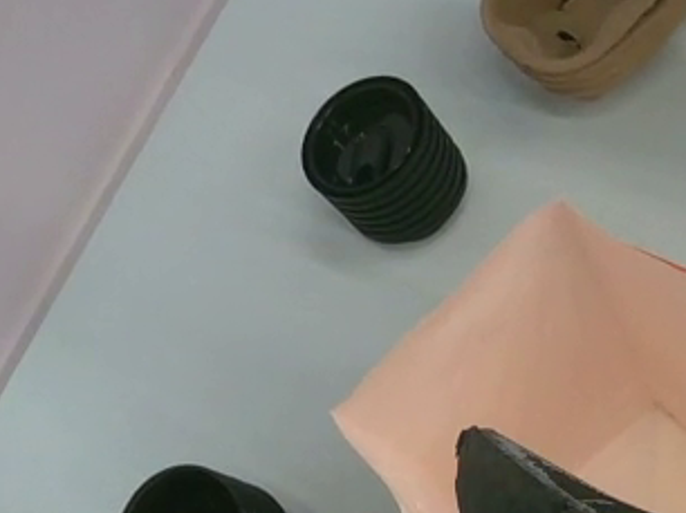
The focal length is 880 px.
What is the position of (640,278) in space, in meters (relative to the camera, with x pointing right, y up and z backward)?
(0.102, -0.009, -0.324)

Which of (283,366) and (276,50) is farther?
(276,50)

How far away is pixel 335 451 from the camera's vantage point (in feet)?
1.974

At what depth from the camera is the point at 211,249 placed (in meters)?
0.726

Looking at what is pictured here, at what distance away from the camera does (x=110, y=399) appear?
70.5 cm

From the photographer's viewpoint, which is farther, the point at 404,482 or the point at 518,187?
the point at 518,187

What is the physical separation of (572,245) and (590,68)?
0.889 feet

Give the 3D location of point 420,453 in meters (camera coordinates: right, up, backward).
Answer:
(0.027, -0.071, -0.314)

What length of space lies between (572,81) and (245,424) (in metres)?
0.319

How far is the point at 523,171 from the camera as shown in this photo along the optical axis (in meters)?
0.632

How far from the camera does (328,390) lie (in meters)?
0.623

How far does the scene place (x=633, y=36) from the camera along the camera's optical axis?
566 mm

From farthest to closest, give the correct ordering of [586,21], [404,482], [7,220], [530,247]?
1. [7,220]
2. [586,21]
3. [530,247]
4. [404,482]

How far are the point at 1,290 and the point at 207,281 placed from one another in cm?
20.5

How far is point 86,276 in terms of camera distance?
0.778m

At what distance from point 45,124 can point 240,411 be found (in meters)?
0.313

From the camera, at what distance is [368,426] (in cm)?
31.3

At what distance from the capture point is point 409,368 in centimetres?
32.1

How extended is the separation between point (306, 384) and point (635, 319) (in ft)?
0.984

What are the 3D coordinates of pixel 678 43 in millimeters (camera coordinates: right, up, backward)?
(215, 137, -625)

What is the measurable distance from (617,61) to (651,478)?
0.822 ft

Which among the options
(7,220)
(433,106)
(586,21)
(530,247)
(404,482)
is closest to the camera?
(404,482)
